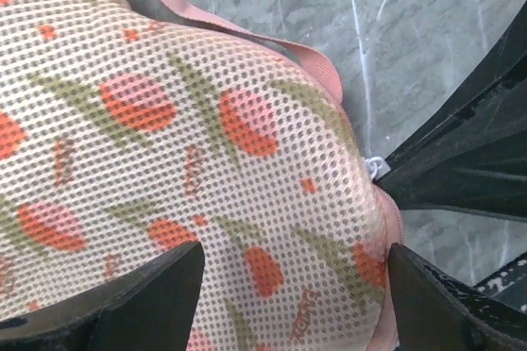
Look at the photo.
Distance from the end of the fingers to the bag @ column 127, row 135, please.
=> 3.2 in
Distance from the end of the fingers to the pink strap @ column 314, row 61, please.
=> 3.6 in
